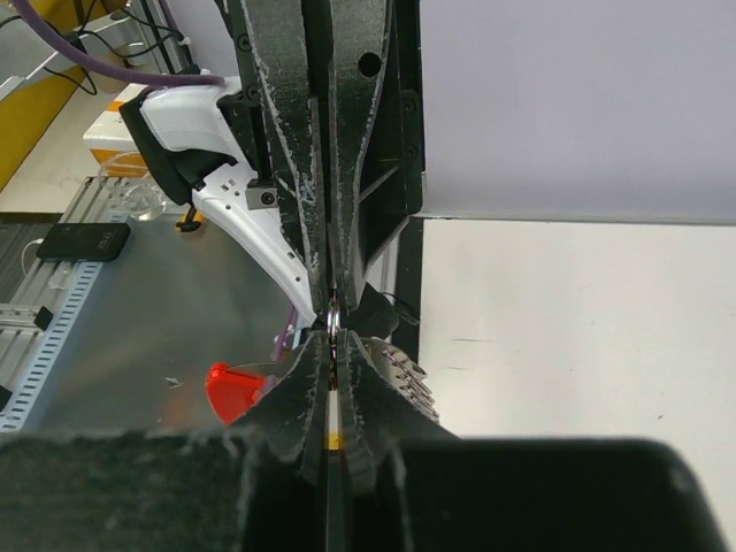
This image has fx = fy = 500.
Query: I'd like the distance from the camera to the spot at 340,357. Measure in millimeters. Roughly is fine.
Result: 118 millimetres
Query: At what distance from the camera does the spot at 276,355 appear? Measure in millimeters. Roughly is fine.
Result: 643 millimetres
Query: Depth order question: does the spot at 45,412 come after the spot at 75,105 going away from the camera?
Result: no
Query: Which is more close to camera, the spot at 190,92 or the spot at 564,179?
Result: the spot at 190,92
